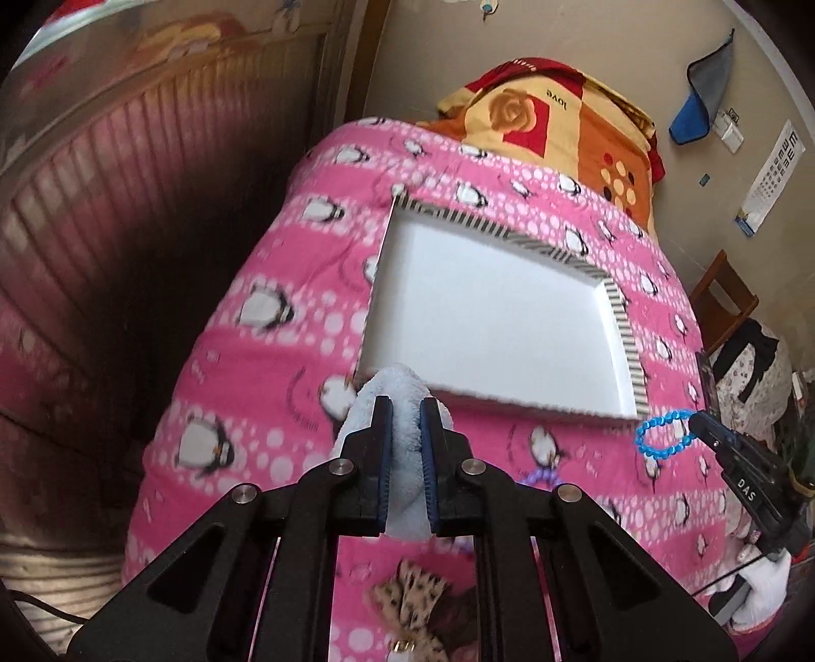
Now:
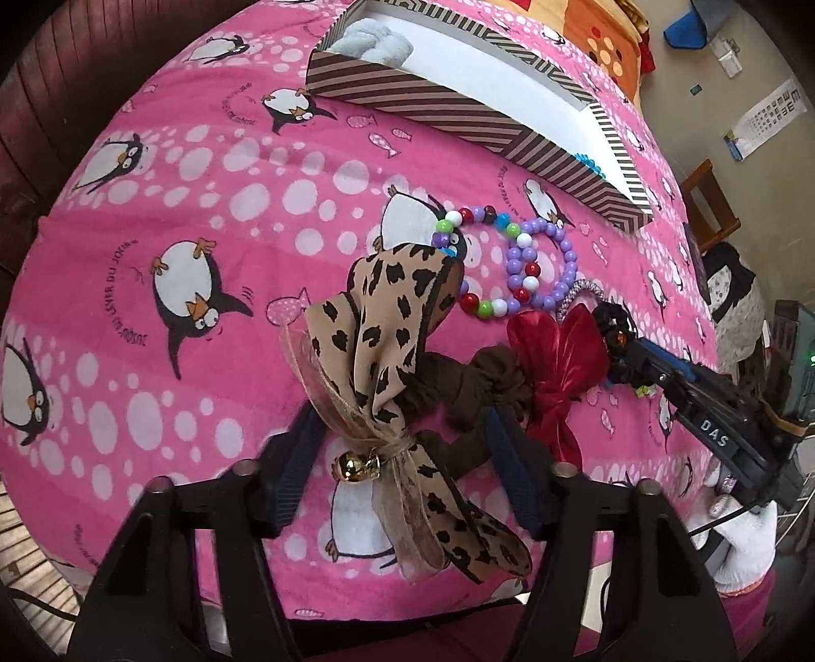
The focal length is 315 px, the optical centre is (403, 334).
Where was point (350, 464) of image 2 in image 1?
[398, 643]
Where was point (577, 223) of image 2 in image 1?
[573, 451]
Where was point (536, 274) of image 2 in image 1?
hidden
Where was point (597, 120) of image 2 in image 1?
[610, 301]
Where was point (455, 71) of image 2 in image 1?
[478, 306]
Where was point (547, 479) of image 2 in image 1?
on the gripper
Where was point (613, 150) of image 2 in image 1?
[622, 339]
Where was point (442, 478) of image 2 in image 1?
[446, 653]
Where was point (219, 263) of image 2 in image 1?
hidden
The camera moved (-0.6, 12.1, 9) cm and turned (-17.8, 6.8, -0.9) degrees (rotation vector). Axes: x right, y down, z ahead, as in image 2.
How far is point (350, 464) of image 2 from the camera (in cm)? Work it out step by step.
Same point in image 1: (398, 643)
Lens distortion: too large to triangulate
Depth ≈ 10.9 cm
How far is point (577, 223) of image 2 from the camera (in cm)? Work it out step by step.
Same point in image 1: (573, 451)
Lens distortion: too large to triangulate
Depth ≈ 21.8 cm
